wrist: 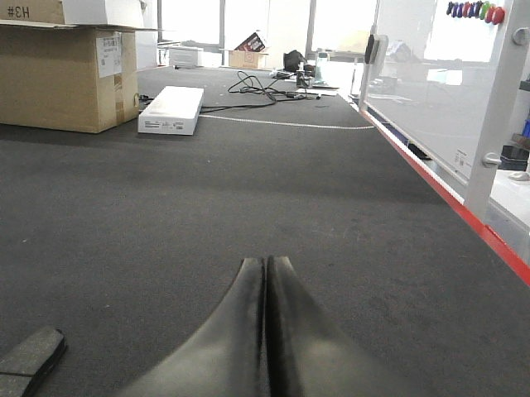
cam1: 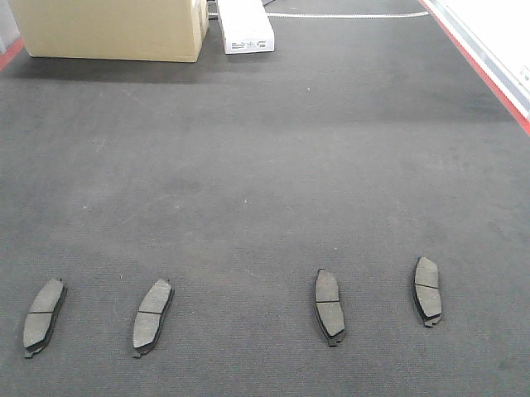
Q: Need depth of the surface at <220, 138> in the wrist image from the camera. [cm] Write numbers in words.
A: one hundred eight centimetres
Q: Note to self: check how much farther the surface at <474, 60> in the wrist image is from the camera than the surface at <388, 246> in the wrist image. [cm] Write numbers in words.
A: twenty-one centimetres
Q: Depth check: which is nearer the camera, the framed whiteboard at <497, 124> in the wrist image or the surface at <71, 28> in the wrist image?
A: the framed whiteboard at <497, 124> in the wrist image
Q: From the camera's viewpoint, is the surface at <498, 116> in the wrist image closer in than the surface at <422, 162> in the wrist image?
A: yes
